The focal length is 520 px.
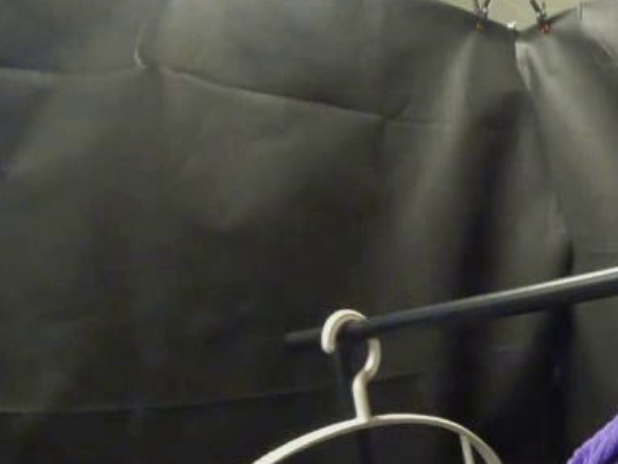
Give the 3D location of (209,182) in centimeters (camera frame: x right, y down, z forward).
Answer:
(-11.6, -6.0, 57.4)

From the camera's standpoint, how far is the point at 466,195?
725 mm

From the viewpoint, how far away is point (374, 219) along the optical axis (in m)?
0.652

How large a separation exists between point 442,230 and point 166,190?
37.3 cm

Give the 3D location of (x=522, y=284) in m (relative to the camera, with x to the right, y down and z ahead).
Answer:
(0.306, 0.088, 0.691)

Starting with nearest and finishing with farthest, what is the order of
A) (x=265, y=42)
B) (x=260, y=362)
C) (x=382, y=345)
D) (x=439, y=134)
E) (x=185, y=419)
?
1. (x=185, y=419)
2. (x=260, y=362)
3. (x=382, y=345)
4. (x=265, y=42)
5. (x=439, y=134)

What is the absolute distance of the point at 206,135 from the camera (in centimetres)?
59.2

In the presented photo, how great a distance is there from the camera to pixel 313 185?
63.3 cm

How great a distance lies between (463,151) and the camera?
758 mm

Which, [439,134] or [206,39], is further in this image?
[439,134]

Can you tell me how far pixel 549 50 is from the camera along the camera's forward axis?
2.968 feet

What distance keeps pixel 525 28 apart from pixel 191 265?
89.0 centimetres

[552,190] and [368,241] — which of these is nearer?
[368,241]

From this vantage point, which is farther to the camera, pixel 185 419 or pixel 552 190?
pixel 552 190

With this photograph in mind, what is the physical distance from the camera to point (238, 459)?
0.471 metres

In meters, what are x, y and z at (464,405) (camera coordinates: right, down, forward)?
(0.182, 0.250, 0.599)

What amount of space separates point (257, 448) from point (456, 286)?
1.160 feet

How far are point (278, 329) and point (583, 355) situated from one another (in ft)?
1.547

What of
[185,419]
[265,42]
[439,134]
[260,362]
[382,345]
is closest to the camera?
[185,419]

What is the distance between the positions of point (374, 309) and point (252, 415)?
8.10 inches

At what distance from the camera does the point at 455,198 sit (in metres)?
0.716

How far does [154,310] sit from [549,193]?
0.648m

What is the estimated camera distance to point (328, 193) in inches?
25.08
